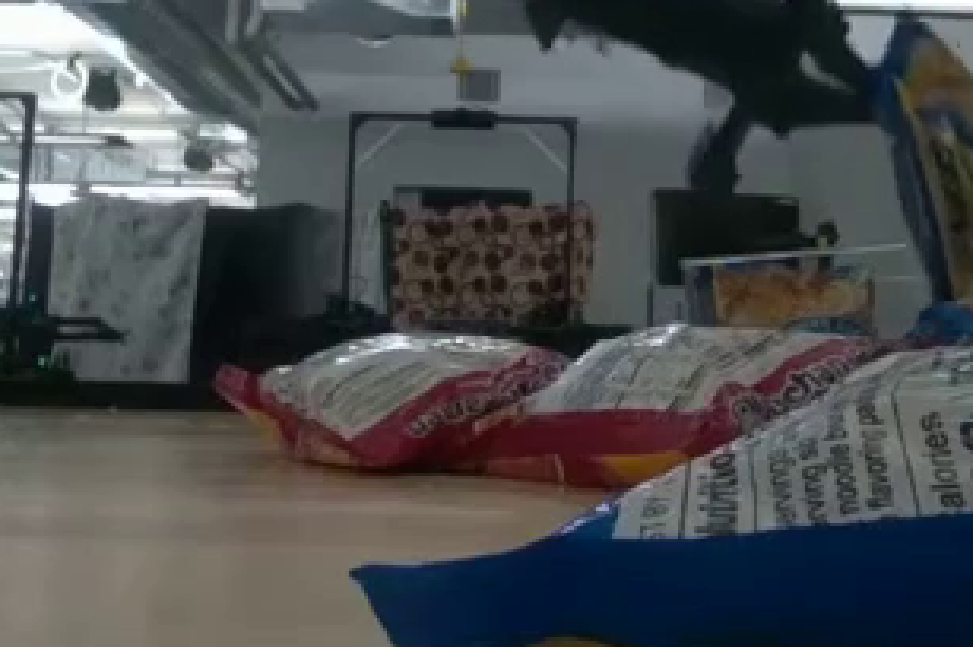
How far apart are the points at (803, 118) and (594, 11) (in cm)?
12.8
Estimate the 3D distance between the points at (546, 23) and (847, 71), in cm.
16.2
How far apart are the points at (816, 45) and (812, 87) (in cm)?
2.5
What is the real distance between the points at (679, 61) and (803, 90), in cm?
7.0
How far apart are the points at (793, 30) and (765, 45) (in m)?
0.020
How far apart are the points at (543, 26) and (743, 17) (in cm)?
10.4
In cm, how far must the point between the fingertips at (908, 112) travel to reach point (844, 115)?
4.4
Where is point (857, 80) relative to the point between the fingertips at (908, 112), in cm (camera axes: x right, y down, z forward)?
-3.7, -1.3, -2.8
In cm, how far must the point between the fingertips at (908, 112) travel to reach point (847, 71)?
5.8
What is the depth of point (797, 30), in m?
0.548
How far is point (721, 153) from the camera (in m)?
0.572
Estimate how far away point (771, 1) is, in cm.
54.8
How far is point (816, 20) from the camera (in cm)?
55.3
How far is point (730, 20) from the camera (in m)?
0.539
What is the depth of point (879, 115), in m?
0.574
